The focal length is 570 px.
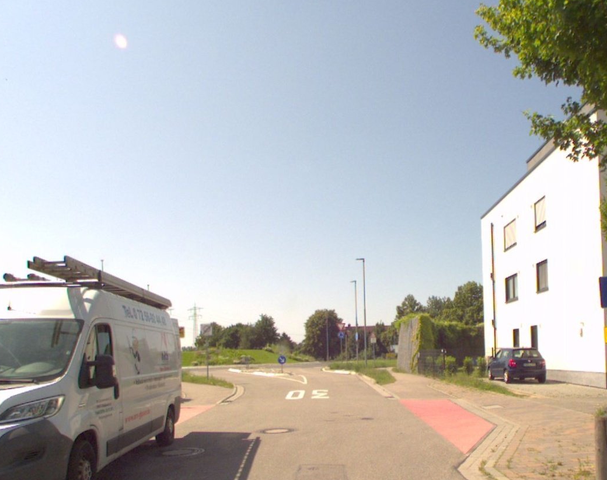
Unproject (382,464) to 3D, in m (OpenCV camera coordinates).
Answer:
(1.05, 2.94, 7.09)

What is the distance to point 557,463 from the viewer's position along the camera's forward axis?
6.67m

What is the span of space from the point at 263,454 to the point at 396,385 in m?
16.8

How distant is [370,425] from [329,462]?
3786mm

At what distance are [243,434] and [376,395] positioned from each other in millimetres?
9935

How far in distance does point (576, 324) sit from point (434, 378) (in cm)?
866

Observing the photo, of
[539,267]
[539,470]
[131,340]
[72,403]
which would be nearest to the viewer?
[72,403]

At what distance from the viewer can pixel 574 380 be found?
2136cm

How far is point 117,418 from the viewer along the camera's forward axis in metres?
6.81

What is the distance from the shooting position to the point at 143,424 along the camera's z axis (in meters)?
7.92

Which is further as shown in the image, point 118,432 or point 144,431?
point 144,431

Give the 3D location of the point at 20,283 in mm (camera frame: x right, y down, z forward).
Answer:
(-3502, 588, 7390)

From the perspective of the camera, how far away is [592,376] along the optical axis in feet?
65.1

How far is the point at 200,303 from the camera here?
30.7 metres

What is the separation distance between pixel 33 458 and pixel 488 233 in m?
32.6

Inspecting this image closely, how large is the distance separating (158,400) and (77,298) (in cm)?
270

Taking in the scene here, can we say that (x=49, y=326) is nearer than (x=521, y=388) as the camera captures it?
Yes

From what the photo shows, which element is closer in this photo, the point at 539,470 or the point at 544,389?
the point at 539,470

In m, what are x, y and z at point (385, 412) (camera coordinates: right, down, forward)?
(2.06, 4.24, 13.52)

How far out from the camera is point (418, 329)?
35.4m

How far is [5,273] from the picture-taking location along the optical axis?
26.2ft

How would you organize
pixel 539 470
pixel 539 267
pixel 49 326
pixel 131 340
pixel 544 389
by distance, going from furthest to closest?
1. pixel 539 267
2. pixel 544 389
3. pixel 131 340
4. pixel 49 326
5. pixel 539 470

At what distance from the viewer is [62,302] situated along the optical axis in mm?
6771
